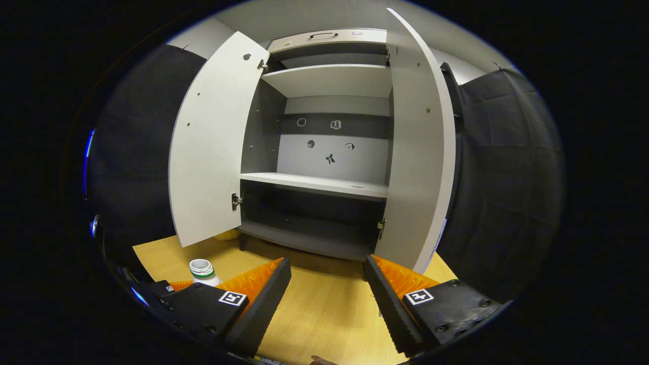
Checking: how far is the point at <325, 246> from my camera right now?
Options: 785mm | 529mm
529mm
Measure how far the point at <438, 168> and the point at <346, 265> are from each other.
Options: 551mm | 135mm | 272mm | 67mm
551mm
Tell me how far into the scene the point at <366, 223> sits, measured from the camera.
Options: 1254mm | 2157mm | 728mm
728mm
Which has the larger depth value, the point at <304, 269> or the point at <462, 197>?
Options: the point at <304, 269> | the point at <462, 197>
the point at <462, 197>
